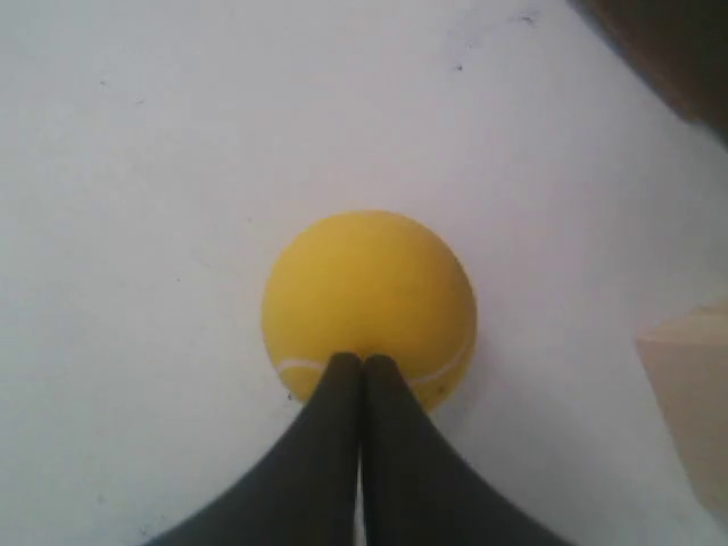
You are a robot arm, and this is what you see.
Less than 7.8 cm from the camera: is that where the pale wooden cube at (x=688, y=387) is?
No

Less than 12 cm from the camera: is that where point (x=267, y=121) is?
No

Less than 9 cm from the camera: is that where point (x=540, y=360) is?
No

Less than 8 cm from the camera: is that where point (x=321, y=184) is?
No

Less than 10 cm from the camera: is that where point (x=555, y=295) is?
No

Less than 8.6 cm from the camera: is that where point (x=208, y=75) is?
No

